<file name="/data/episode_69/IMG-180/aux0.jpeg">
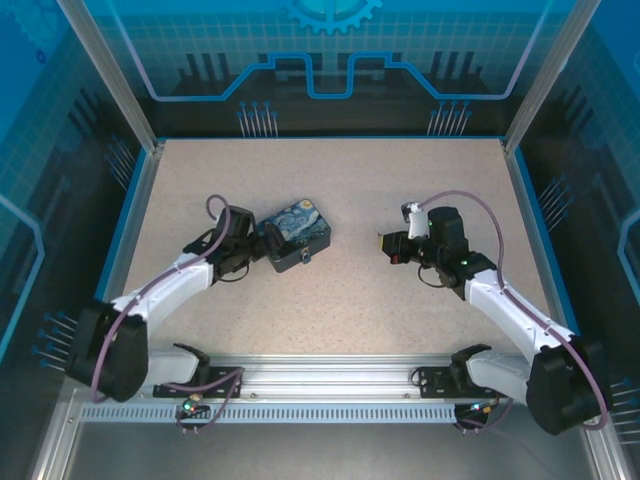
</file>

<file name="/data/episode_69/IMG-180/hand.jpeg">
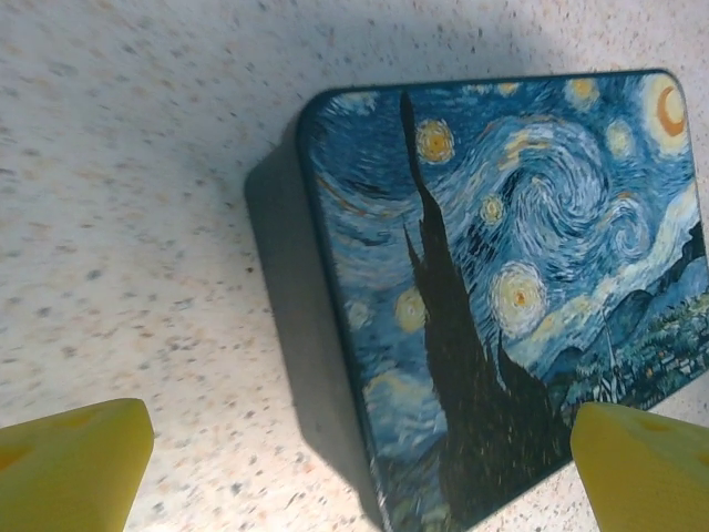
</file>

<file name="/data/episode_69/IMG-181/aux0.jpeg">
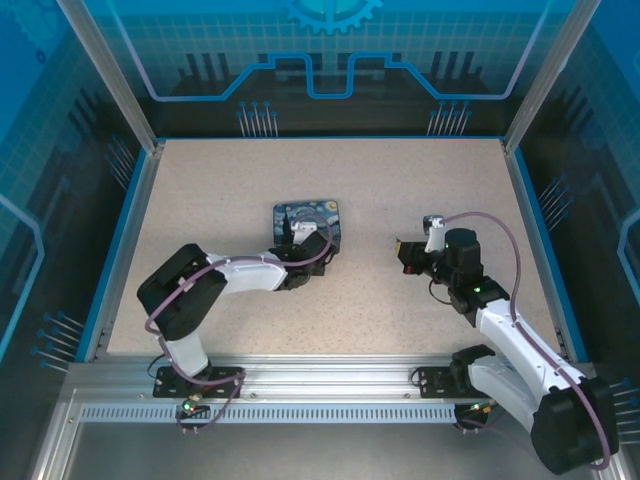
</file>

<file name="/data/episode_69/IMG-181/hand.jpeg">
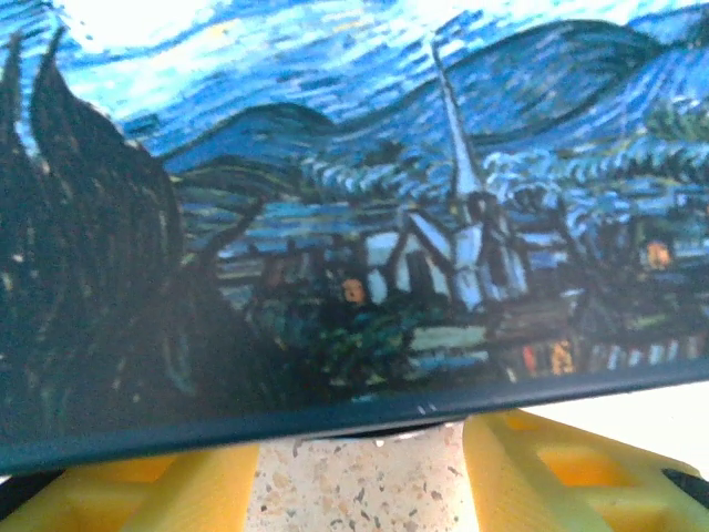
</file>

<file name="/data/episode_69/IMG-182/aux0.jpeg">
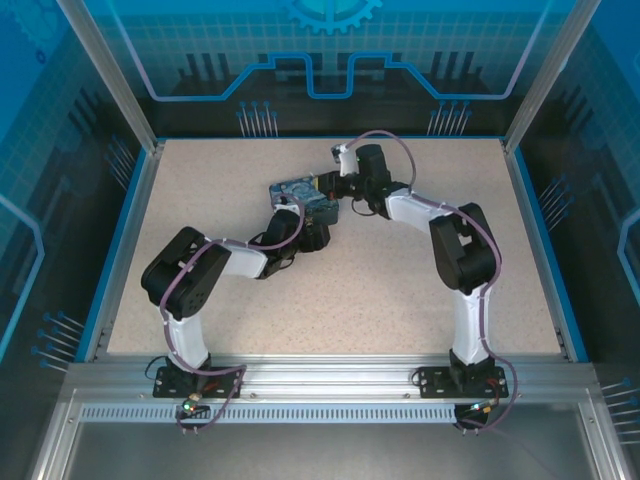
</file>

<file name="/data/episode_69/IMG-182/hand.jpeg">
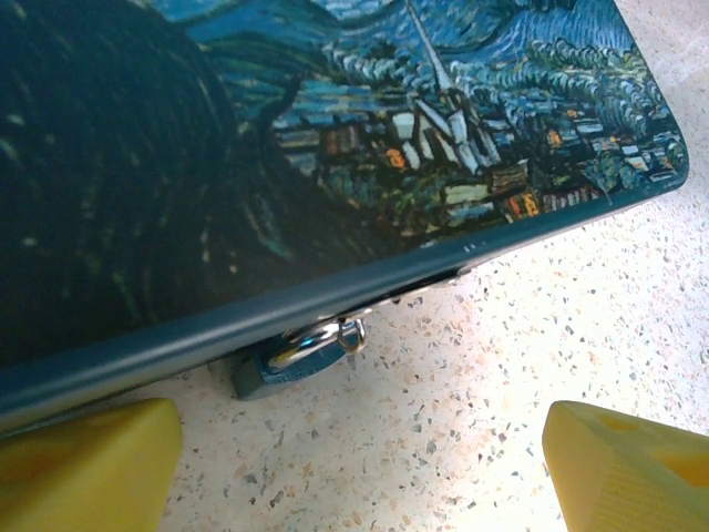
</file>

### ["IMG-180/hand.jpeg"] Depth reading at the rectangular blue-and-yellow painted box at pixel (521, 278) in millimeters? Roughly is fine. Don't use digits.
One hundred thirty-four millimetres.

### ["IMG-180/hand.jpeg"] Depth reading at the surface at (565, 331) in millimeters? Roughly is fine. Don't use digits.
One hundred forty-three millimetres.

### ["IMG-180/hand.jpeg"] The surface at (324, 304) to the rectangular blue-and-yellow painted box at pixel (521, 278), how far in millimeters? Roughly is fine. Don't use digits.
Sixty-five millimetres.

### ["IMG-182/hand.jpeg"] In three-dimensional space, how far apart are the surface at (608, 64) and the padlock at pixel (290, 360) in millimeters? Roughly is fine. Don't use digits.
Ninety-four millimetres.

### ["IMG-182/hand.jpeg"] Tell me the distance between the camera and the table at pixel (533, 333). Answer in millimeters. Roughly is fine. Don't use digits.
One hundred sixty-four millimetres.

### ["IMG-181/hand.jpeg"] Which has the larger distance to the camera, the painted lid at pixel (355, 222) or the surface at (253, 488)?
The surface at (253, 488).

